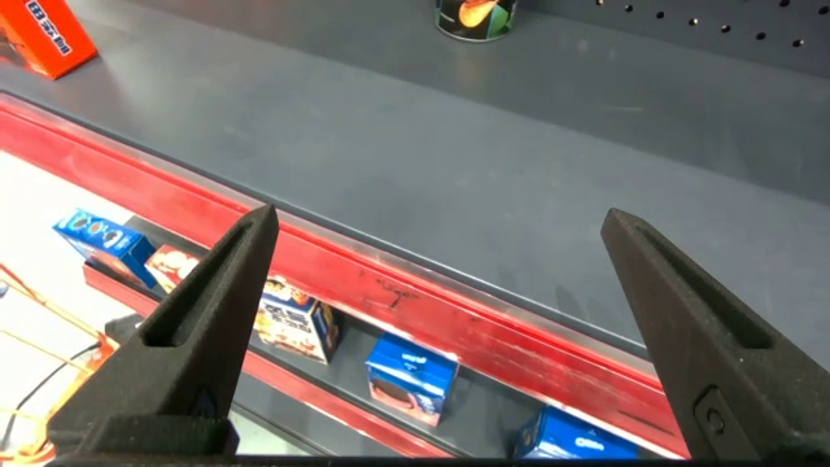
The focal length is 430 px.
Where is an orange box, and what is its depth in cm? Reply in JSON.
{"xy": [47, 46], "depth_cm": 32.0}
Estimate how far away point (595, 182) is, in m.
0.308
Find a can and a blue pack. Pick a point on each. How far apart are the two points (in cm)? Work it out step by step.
Can: at (474, 20), depth ≈ 38.2 cm
Blue pack: at (110, 244), depth ≈ 63.1 cm
Gap in the image plane ≈ 54.9 cm
Depth gap = 63.1 - 38.2 = 24.9 cm
Distance = √(gap in the image plane² + depth gap²) = √(54.9² + 24.9²) = 60.3 cm
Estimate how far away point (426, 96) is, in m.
0.346
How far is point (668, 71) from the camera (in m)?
0.394
